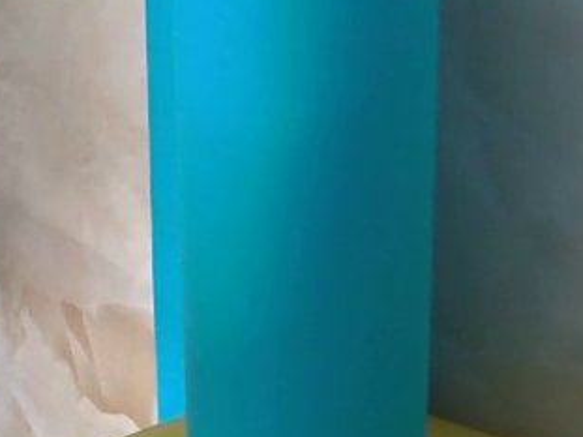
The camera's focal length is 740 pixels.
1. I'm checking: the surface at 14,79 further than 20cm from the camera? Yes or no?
no
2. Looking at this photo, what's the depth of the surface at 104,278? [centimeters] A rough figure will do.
15cm
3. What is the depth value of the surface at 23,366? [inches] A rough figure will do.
7in
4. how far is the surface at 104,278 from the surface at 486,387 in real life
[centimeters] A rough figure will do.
9cm
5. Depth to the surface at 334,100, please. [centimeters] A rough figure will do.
5cm
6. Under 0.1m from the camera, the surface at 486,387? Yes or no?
yes
